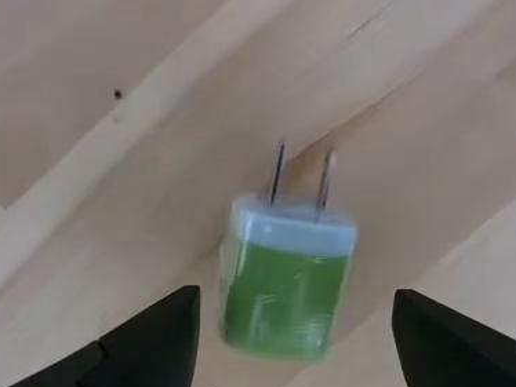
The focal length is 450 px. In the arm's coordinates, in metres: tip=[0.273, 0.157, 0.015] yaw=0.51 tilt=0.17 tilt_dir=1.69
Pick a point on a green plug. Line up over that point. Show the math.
Green plug: pixel (289, 283)
Spot straight below the gripper: (295, 306)
Gap right in the image: about -0.002 m
Gap up in the image: about 0.007 m
Image right, in the arm's axes = (cos(yaw), sin(yaw)) = (cos(0.51), sin(0.51)) = (0.873, 0.488)
Image up, in the arm's axes = (-sin(yaw), cos(yaw)) = (-0.488, 0.873)
Move = gap right * image right + gap up * image up = -0.002 * (0.873, 0.488) + 0.007 * (-0.488, 0.873) = (-0.005, 0.005) m
Goal = tip + move = (0.273, 0.157) + (-0.005, 0.005) = (0.268, 0.162) m
Distance to move = sqrt((-0.005)^2 + 0.005^2) = 0.007 m
Lined up to begin with (within 0.02 m)? 0.007 < 0.02, so yes
